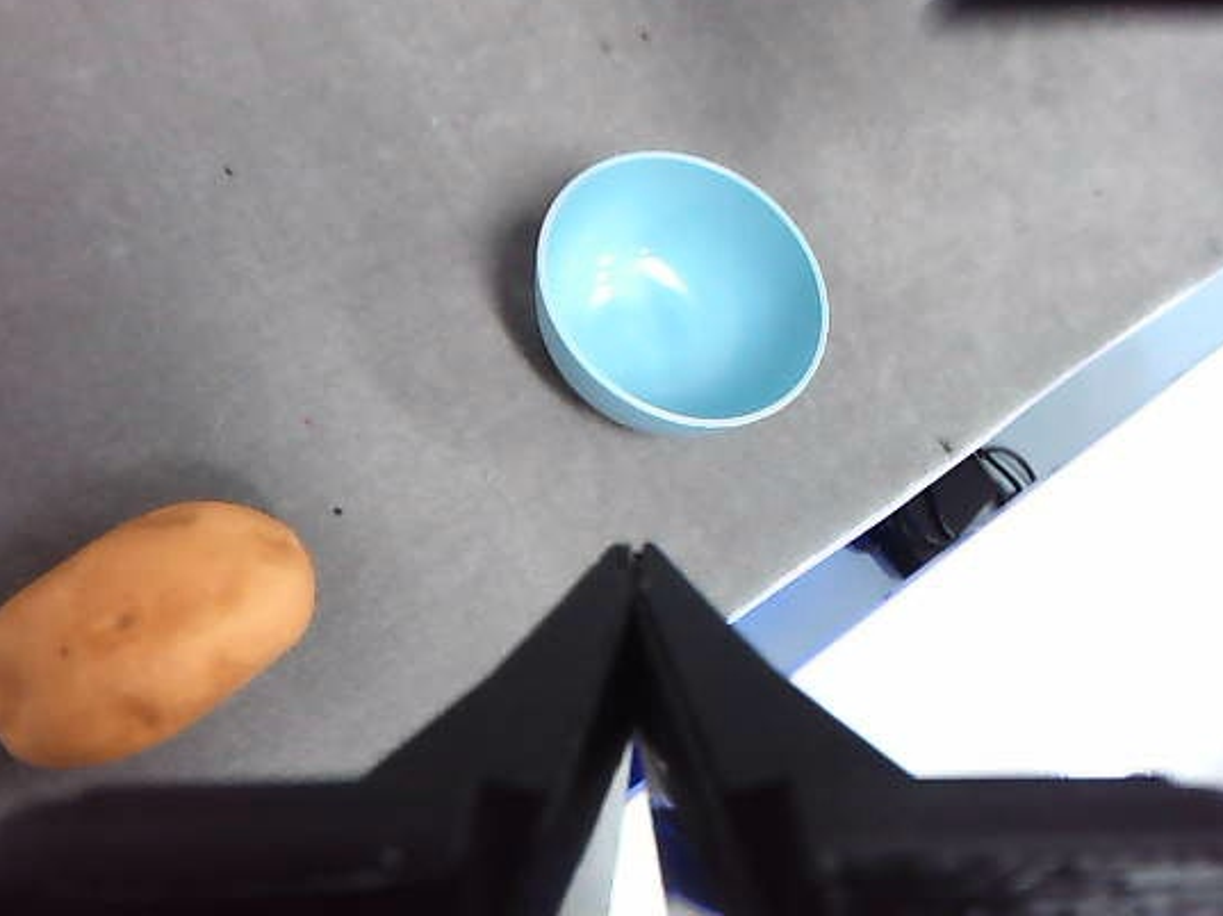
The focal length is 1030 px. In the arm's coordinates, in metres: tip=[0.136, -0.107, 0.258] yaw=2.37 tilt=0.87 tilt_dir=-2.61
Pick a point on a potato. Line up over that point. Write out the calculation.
Potato: at (149, 630)
Going straight down, the gripper lands at: (404, 804)
Error right in the picture ~ -0.081 m
Error up in the picture ~ 0.040 m
Picture right, in the arm's axes = (cos(yaw), sin(yaw)) = (cos(2.37), sin(2.37)) = (-0.717, 0.697)
Picture up, in the arm's axes = (-sin(yaw), cos(yaw)) = (-0.697, -0.717)
Move = error right * picture right + error up * picture up = -0.081 * (-0.717, 0.697) + 0.040 * (-0.697, -0.717) = (0.030, -0.085) m
Goal = tip + move = (0.136, -0.107) + (0.030, -0.085) = (0.166, -0.192) m
Distance to move = sqrt(0.030**2 + (-0.085)**2) = 0.090 m
Already lined up (within 0.02 m)? 0.090 >= 0.02, so no
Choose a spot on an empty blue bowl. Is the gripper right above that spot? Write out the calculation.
Empty blue bowl: at (682, 290)
Going straight down, the gripper lands at: (404, 804)
Error right in the picture ~ 0.100 m
Error up in the picture ~ 0.211 m
Picture right, in the arm's axes = (cos(yaw), sin(yaw)) = (cos(2.37), sin(2.37)) = (-0.717, 0.697)
Picture up, in the arm's axes = (-sin(yaw), cos(yaw)) = (-0.697, -0.717)
Move = error right * picture right + error up * picture up = 0.100 * (-0.717, 0.697) + 0.211 * (-0.697, -0.717) = (-0.219, -0.082) m
Goal = tip + move = (0.136, -0.107) + (-0.219, -0.082) = (-0.083, -0.189) m
Distance to move = sqrt((-0.219)**2 + (-0.082)**2) = 0.234 m
Lined up (within 0.02 m)? 0.234 >= 0.02, so no
